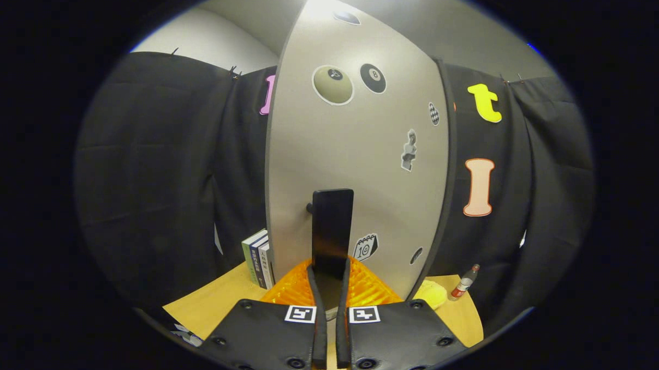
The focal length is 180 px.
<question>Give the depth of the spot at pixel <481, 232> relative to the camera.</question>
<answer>22.7 inches.</answer>
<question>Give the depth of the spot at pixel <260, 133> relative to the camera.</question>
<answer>29.2 inches.</answer>
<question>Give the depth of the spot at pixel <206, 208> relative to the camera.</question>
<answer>29.7 inches.</answer>
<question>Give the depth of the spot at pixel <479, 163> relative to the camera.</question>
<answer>22.2 inches.</answer>
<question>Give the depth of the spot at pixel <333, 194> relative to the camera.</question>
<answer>4.5 inches.</answer>
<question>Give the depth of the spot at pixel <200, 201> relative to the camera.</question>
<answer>28.5 inches.</answer>
